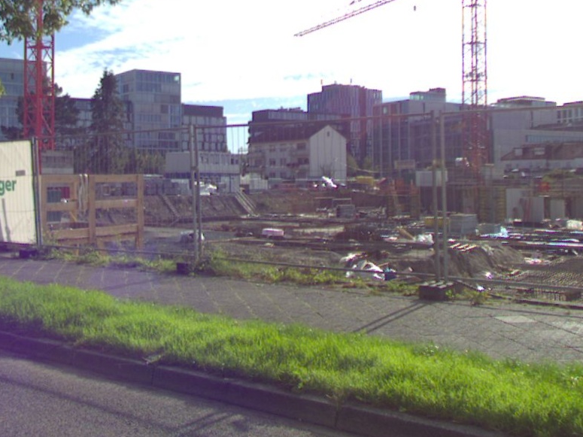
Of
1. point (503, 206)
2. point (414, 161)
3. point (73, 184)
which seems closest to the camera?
point (414, 161)

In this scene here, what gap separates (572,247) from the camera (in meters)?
50.1

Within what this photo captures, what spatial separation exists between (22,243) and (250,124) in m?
5.12

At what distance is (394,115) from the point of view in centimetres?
879

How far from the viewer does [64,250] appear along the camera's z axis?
12.2 meters

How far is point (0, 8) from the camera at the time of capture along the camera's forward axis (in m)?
10.1

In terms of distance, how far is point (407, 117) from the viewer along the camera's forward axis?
28.2 ft

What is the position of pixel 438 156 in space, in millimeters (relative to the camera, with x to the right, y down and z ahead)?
(1561, -682, 8577)

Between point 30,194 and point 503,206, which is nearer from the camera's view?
point 30,194

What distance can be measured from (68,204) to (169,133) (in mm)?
4230

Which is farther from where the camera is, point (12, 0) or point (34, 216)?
point (34, 216)

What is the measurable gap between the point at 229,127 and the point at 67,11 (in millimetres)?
3083

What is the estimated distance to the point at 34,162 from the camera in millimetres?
12121

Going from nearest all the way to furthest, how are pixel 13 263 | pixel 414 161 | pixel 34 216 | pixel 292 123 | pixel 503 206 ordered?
pixel 414 161
pixel 292 123
pixel 13 263
pixel 34 216
pixel 503 206

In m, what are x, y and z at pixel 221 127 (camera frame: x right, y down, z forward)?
(-0.95, -1.18, 9.95)

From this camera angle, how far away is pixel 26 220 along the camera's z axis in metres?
12.3

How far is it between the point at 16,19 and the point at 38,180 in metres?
3.08

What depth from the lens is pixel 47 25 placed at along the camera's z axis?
10.5 meters

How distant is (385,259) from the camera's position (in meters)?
33.5

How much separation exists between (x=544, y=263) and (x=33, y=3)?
36.5 m

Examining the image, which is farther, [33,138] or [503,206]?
[503,206]

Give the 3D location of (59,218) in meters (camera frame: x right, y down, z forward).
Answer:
(-4.43, 0.02, 13.86)

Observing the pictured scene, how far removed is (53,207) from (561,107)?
29.9 feet
